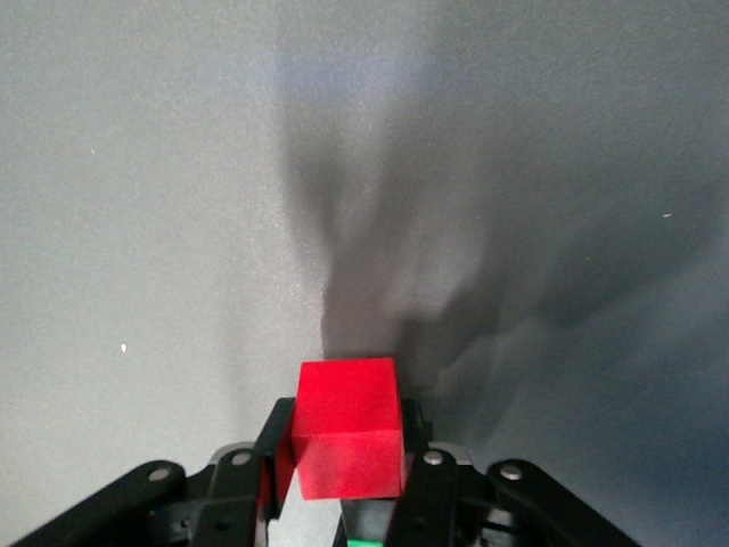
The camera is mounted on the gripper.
The dark block at (367, 516) and the red cube at (347, 442) differ in depth, and the closer of them is the red cube.
Measured point to point, the dark block at (367, 516) and the red cube at (347, 442) are 5.1 centimetres apart.
Between the spot at (93, 409) and the spot at (629, 26), the one more in the foreground is the spot at (629, 26).
The camera depth at the spot at (670, 396) is 16.8 centimetres.
The spot at (485, 228) lies at a distance from the spot at (670, 396) of about 10.4 centimetres.
